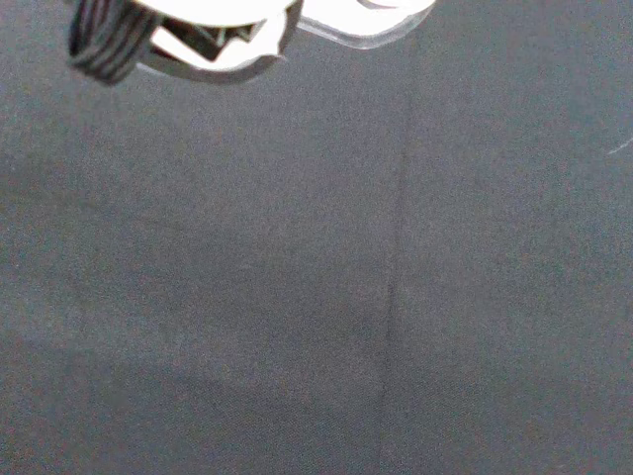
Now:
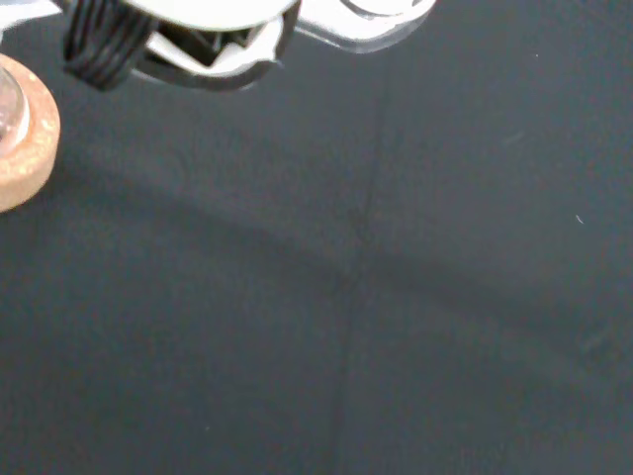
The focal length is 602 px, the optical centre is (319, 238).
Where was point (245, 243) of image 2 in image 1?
[186, 416]
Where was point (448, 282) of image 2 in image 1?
[541, 414]
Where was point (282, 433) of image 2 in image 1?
out of view
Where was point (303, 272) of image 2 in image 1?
[286, 447]
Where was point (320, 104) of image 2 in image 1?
[308, 159]
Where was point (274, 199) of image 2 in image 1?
[235, 328]
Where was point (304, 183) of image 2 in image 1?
[284, 291]
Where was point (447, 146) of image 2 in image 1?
[517, 185]
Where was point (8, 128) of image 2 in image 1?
out of view
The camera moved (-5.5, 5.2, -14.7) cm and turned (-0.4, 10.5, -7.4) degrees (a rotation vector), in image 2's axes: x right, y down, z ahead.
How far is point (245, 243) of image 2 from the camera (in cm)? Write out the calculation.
Same point in image 1: (186, 416)
Lens distortion: small
Without the rotation = (186, 416) rotated by (0.4, -10.5, 7.4) degrees = (41, 396)
Shift in x = 41 − 245 = -204 px
Pixels from centre = 41 − 319 = -278 px
Depth = (focal length × move right − pixels from centre × move ahead) ÷ shift = (602 × (-5.5) − (-278) × (-14.7)) ÷ (-204) = (-3311 − 4086.6) ÷ (-204) = -7397.6 ÷ (-204) = 36.3 cm
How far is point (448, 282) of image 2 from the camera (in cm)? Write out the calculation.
Same point in image 1: (541, 414)
Lens distortion: small
Without the rotation = (541, 414) rotated by (0.4, -10.5, 7.4) degrees = (400, 421)
Shift in y = 421 − 282 = 139 px
Pixels from centre = 421 − 238 = 183 px
Depth = (focal length × move down − pixels from centre × move ahead) ÷ shift = (602 × 5.2 − 183 × (-14.7)) ÷ 139 = (3130.4 − (-2690.1)) ÷ 139 = 5820.5 ÷ 139 = 41.9 cm
